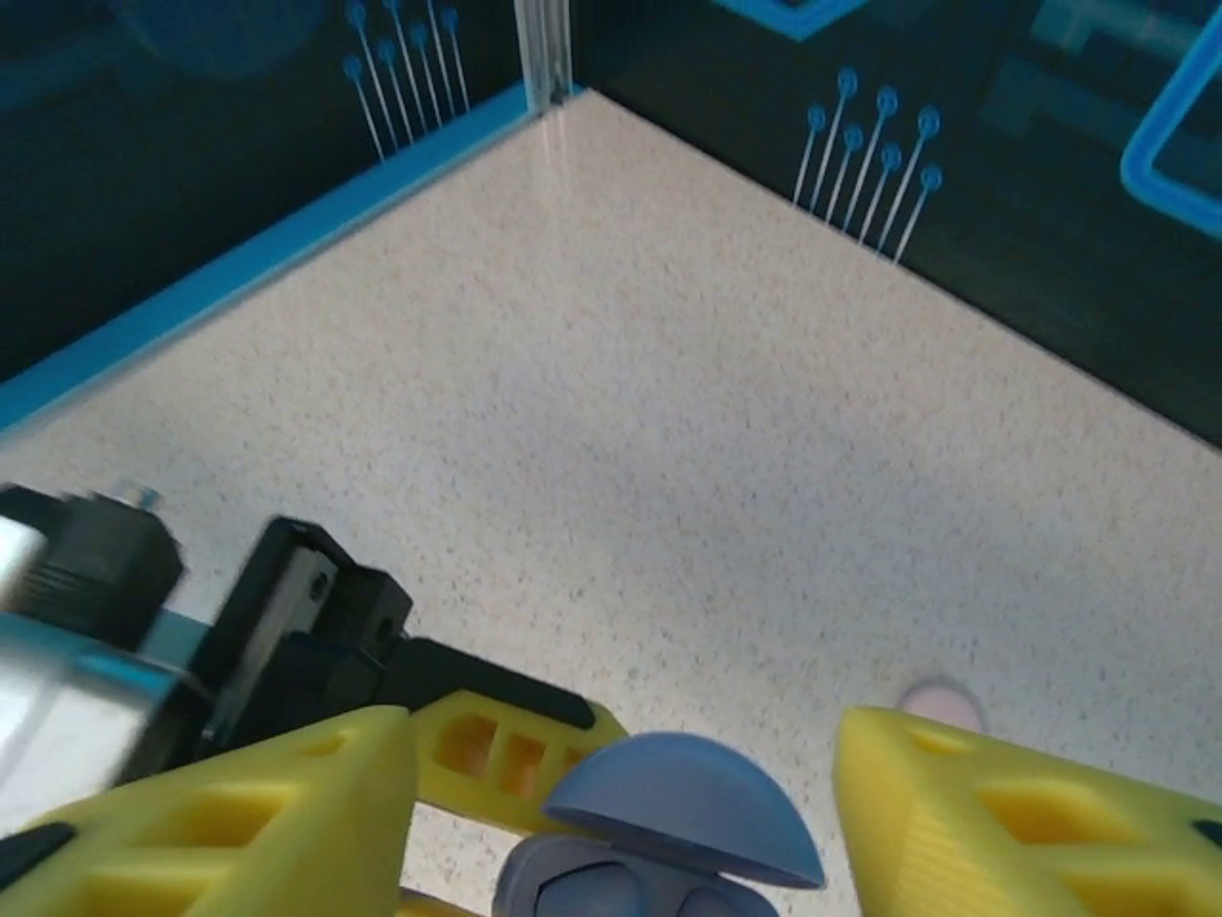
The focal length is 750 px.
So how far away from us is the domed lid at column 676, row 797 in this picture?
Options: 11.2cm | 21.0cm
11.2cm
